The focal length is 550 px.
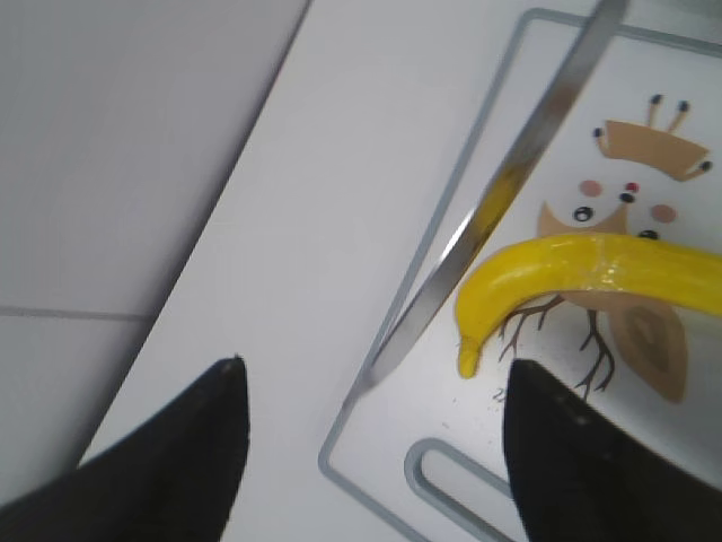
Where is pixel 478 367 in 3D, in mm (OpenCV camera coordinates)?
(74, 73, 360)

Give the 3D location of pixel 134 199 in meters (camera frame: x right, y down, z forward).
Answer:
(-0.178, -0.043, 0.433)

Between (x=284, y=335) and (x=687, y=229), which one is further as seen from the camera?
(x=284, y=335)

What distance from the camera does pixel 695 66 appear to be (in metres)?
0.338

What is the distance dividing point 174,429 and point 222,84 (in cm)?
40.4

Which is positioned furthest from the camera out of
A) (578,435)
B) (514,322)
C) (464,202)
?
(464,202)

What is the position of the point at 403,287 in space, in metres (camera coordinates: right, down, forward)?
(0.028, 0.023, 0.389)

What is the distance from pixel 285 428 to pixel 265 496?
0.051 m

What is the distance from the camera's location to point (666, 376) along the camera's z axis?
318mm

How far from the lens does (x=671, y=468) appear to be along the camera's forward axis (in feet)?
0.260

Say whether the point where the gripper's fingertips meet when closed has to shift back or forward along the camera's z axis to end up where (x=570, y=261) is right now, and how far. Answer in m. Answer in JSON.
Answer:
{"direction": "forward", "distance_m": 0.197}

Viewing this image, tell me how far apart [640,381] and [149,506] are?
1.040ft

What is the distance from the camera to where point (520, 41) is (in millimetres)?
385

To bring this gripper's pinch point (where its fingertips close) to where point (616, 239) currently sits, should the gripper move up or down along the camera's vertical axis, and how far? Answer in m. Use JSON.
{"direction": "up", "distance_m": 0.041}

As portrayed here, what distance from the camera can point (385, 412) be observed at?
1.249ft

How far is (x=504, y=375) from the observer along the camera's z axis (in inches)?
13.89

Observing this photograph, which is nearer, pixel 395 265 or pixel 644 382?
pixel 644 382

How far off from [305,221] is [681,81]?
26.9 centimetres

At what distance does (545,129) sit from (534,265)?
101 millimetres

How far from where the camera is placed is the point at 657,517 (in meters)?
0.066

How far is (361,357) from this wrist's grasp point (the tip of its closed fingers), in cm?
28.1

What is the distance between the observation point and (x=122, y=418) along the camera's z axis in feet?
1.575

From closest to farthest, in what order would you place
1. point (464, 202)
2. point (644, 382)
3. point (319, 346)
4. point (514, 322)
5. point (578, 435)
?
1. point (578, 435)
2. point (644, 382)
3. point (514, 322)
4. point (464, 202)
5. point (319, 346)

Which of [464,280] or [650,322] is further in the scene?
[464,280]

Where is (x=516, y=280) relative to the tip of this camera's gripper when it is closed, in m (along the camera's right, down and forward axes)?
(0.088, -0.017, 0.209)

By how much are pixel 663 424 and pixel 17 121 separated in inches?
16.48

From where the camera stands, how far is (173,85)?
41.2 centimetres
